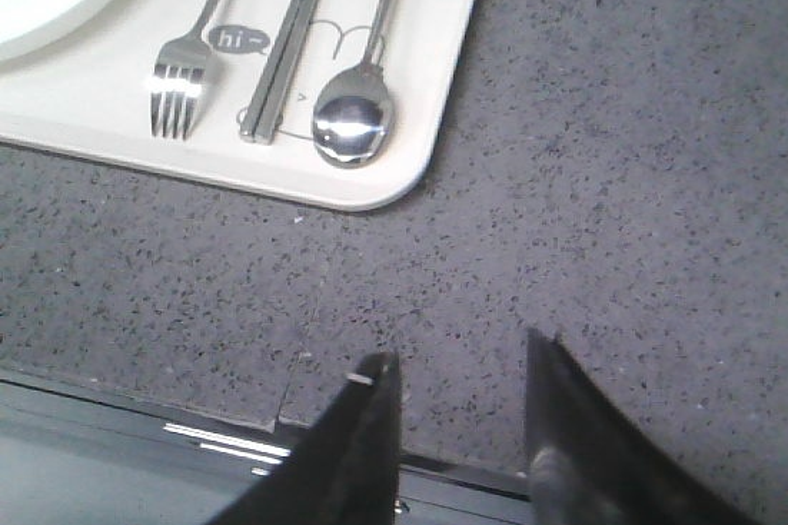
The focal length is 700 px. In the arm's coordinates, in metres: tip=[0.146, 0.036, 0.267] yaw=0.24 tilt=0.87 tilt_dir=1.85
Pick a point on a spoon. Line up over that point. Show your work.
Spoon: pixel (353, 108)
Where the gripper would land: (493, 512)
Offset right in the picture: about -0.059 m
Offset up in the picture: about 0.175 m
Picture right, in the arm's axes = (cos(yaw), sin(yaw)) = (cos(0.24), sin(0.24)) = (0.971, 0.238)
Picture up, in the arm's axes = (-sin(yaw), cos(yaw)) = (-0.238, 0.971)
Move = offset right * picture right + offset up * picture up = -0.059 * (0.971, 0.238) + 0.175 * (-0.238, 0.971) = (-0.099, 0.156) m
Target = tip + move = (0.146, 0.036) + (-0.099, 0.156) = (0.047, 0.192) m
Length of the move = sqrt((-0.099)^2 + 0.156^2) = 0.185 m
Already lined up (within 0.02 m)? 0.185 >= 0.02, so no
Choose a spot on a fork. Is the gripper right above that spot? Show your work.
Fork: pixel (182, 57)
Where the gripper would land: (493, 512)
Offset right in the picture: about -0.139 m
Offset up in the picture: about 0.198 m
Picture right, in the arm's axes = (cos(yaw), sin(yaw)) = (cos(0.24), sin(0.24)) = (0.971, 0.238)
Picture up, in the arm's axes = (-sin(yaw), cos(yaw)) = (-0.238, 0.971)
Move = offset right * picture right + offset up * picture up = -0.139 * (0.971, 0.238) + 0.198 * (-0.238, 0.971) = (-0.182, 0.159) m
Target = tip + move = (0.146, 0.036) + (-0.182, 0.159) = (-0.036, 0.195) m
Length of the move = sqrt((-0.182)^2 + 0.159^2) = 0.242 m
Lined up (within 0.02 m)? 0.242 >= 0.02, so no
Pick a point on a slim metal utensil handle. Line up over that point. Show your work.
Slim metal utensil handle: pixel (205, 15)
Where the gripper would land: (493, 512)
Offset right in the picture: about -0.134 m
Offset up in the picture: about 0.230 m
Picture right, in the arm's axes = (cos(yaw), sin(yaw)) = (cos(0.24), sin(0.24)) = (0.971, 0.238)
Picture up, in the arm's axes = (-sin(yaw), cos(yaw)) = (-0.238, 0.971)
Move = offset right * picture right + offset up * picture up = -0.134 * (0.971, 0.238) + 0.230 * (-0.238, 0.971) = (-0.185, 0.191) m
Target = tip + move = (0.146, 0.036) + (-0.185, 0.191) = (-0.039, 0.227) m
Length of the move = sqrt((-0.185)^2 + 0.191^2) = 0.266 m
Already lined up (within 0.02 m)? 0.266 >= 0.02, so no
